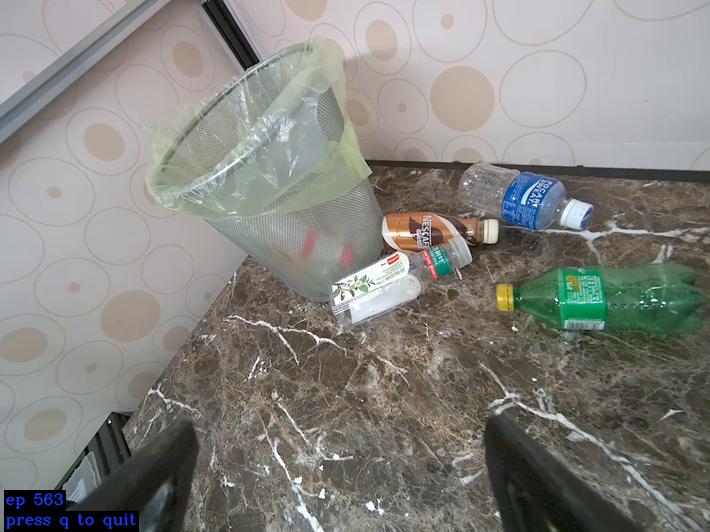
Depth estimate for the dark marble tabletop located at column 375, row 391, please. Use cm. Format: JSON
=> {"value_cm": 39.9}
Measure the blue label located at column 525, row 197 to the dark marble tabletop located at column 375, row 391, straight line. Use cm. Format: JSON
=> {"value_cm": 30.3}
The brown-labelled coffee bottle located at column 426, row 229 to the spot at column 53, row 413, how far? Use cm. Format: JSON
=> {"value_cm": 74.5}
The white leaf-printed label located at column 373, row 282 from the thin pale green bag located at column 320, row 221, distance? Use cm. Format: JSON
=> {"value_cm": 10.9}
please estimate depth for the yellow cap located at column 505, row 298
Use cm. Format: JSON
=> {"value_cm": 34.9}
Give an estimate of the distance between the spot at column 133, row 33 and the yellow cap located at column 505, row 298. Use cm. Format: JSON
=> {"value_cm": 71.9}
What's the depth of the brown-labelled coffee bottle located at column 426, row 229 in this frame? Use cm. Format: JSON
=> {"value_cm": 43.7}
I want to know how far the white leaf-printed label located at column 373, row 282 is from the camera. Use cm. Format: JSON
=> {"value_cm": 41.7}
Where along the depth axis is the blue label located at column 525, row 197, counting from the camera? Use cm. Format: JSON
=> {"value_cm": 38.8}
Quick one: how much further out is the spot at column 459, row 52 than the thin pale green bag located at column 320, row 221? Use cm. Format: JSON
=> {"value_cm": 5.9}
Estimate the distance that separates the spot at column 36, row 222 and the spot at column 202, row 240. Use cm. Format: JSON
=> {"value_cm": 27.2}
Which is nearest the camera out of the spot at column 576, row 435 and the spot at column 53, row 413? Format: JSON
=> {"value": "spot at column 576, row 435"}
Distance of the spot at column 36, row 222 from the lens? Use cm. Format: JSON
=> {"value_cm": 46.3}
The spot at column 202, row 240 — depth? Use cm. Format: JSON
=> {"value_cm": 67.5}
